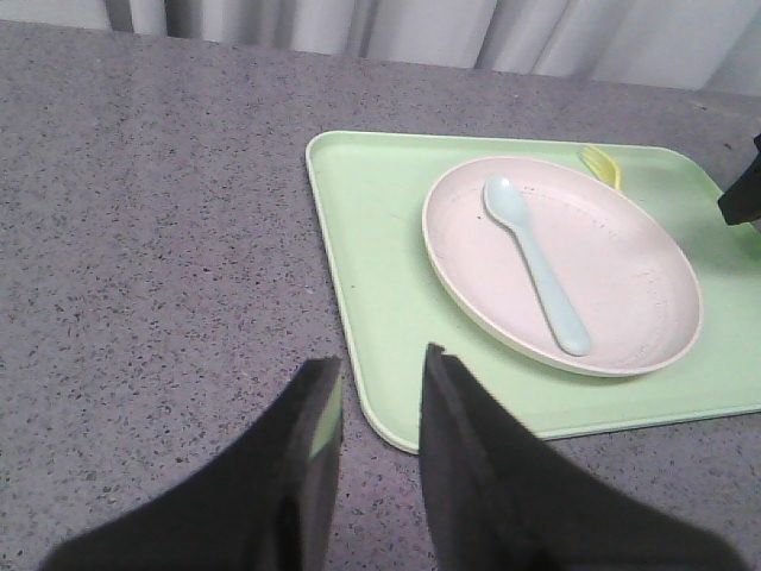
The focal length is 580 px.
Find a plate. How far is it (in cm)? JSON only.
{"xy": [627, 278], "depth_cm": 42.8}
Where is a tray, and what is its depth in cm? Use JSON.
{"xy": [371, 179], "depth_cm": 44.8}
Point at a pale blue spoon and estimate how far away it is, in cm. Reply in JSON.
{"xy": [505, 205], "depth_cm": 44.3}
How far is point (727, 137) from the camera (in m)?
0.641
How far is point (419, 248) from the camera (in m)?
0.408
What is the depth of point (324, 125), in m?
0.485
